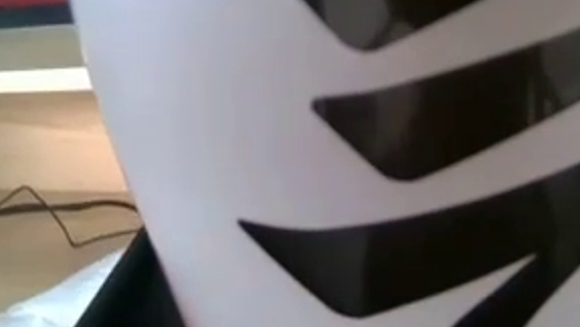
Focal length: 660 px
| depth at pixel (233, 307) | 6.7 cm. |
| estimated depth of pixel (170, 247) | 6.9 cm. |
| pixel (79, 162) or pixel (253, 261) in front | Pixel (253, 261). |
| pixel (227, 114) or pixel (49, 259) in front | Pixel (227, 114). |
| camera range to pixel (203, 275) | 6.7 cm. |
